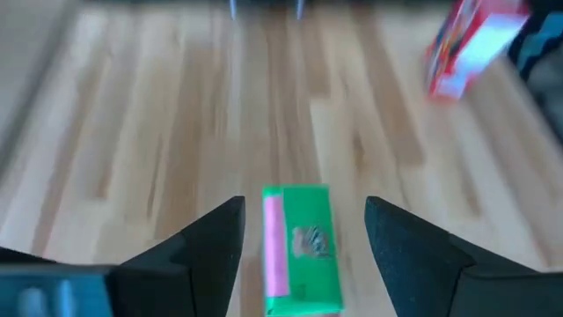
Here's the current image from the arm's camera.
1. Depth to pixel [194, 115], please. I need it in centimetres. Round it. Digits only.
35
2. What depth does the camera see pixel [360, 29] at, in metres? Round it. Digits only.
0.45
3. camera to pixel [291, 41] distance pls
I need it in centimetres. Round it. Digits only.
42
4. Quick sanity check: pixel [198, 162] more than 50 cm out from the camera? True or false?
false
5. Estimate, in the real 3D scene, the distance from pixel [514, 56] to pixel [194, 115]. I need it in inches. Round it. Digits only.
20
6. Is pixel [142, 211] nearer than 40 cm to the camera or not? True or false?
true
